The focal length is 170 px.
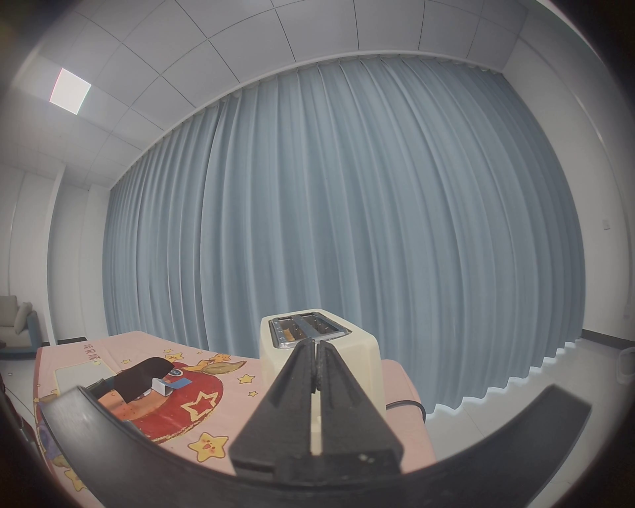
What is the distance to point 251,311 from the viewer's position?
3.227 feet

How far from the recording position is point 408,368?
76.5cm

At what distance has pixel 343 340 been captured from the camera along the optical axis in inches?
6.97

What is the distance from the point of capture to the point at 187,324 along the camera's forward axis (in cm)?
106.8

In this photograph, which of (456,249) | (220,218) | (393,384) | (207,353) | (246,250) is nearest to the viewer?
(393,384)

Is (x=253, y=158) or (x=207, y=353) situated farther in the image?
(x=253, y=158)

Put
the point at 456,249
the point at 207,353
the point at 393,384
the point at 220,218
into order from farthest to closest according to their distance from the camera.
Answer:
1. the point at 220,218
2. the point at 456,249
3. the point at 207,353
4. the point at 393,384

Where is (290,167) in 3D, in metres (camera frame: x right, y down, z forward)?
(-0.174, -0.555, 1.024)

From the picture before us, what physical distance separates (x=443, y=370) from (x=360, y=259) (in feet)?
2.66

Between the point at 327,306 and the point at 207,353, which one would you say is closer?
the point at 207,353

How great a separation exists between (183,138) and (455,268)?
103.83 inches

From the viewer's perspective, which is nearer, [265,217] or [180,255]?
[265,217]

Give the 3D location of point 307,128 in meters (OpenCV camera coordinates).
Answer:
(-0.068, -0.850, 1.010)

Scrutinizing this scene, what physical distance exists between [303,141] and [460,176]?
3.268ft

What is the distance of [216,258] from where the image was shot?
42.42 inches

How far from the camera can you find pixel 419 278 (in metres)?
0.80

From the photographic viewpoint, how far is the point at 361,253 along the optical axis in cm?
87.3

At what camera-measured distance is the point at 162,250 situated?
1228 mm

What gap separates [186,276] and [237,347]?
65.6cm

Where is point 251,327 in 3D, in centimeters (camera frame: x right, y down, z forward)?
(-41.0, 46.0, 98.6)

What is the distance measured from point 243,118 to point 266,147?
0.48 metres

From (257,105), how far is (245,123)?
191 millimetres

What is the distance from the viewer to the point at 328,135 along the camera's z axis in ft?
3.21
